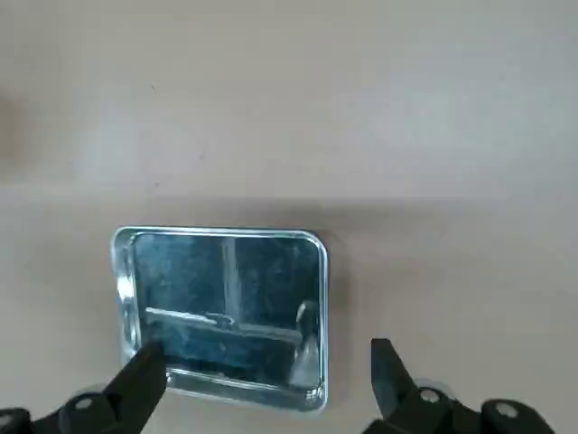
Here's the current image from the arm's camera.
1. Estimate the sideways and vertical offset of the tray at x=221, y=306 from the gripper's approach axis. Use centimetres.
It's 7.3cm left and 7.9cm down in the gripper's frame.
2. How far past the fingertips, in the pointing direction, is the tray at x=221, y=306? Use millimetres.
Estimated 250mm.
